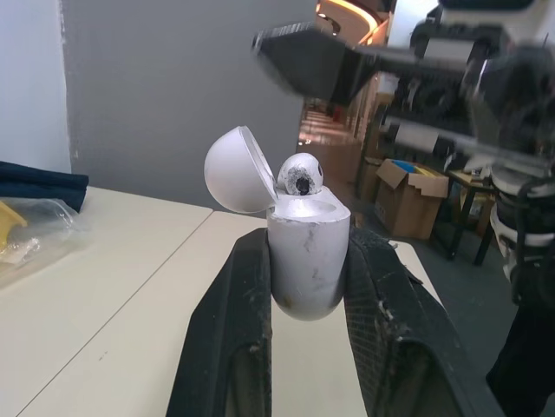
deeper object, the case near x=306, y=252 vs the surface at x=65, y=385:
the surface at x=65, y=385
